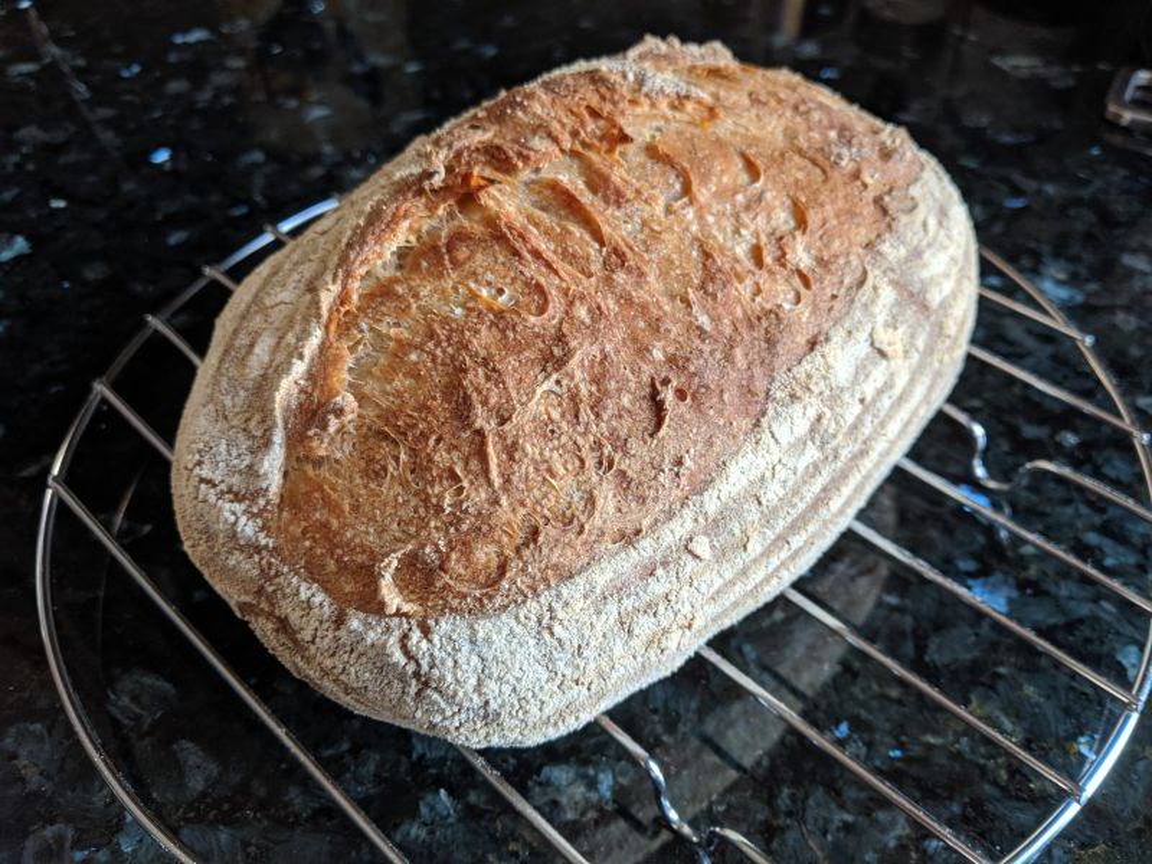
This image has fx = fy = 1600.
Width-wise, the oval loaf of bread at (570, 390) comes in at 15.5 centimetres.
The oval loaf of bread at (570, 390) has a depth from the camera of 42.3 centimetres.
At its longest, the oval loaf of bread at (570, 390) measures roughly 22.5 centimetres.
